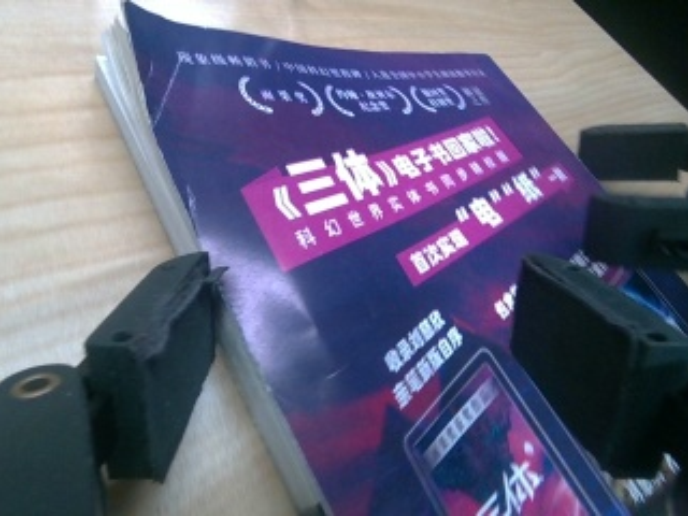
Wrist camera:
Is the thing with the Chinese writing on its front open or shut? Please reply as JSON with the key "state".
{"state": "shut"}
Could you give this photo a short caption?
Robot gripper over glossy printed material
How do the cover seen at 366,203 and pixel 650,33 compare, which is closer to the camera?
The cover seen at 366,203
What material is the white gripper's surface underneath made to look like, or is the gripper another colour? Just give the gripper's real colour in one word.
Black
